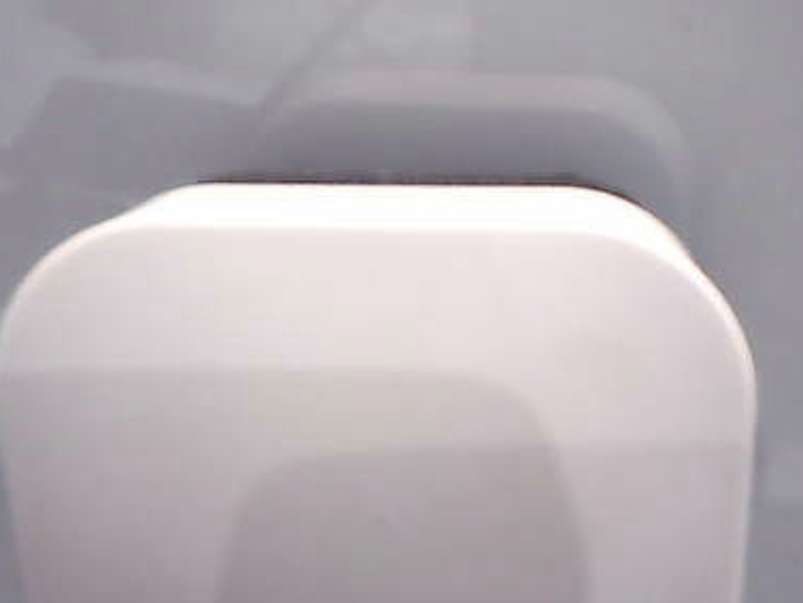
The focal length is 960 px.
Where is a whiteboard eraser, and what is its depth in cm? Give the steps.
Position in the image: (379, 493)
Opposite edges: (11, 507), (748, 507)
Size in pixels = 748 - 11 = 737 px
Real size ≈ 6.2 cm
Depth = focal length · real size / size in pixels = 960 · 6.2 / 737 = 8.1 cm
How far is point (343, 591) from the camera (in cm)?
8.5
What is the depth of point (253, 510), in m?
0.082
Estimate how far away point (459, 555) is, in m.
0.084
